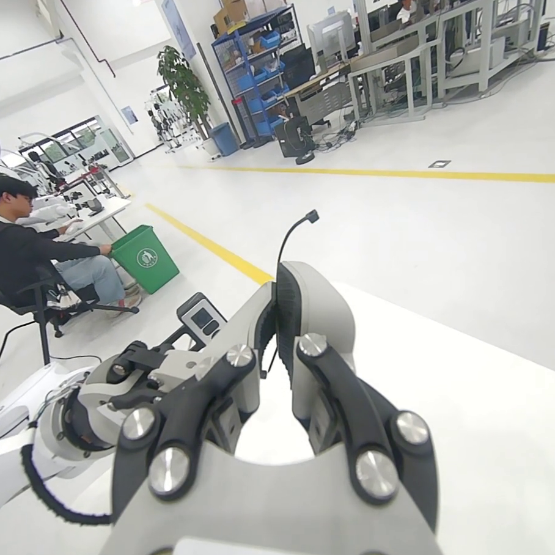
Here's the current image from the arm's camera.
To make the centring error on the dark green plant worse, should the camera be rotated right or left?
right

The dark green plant should sit in the middle of the final image. Adding canvas is not allowed, only trimming: which side, right or left?
right

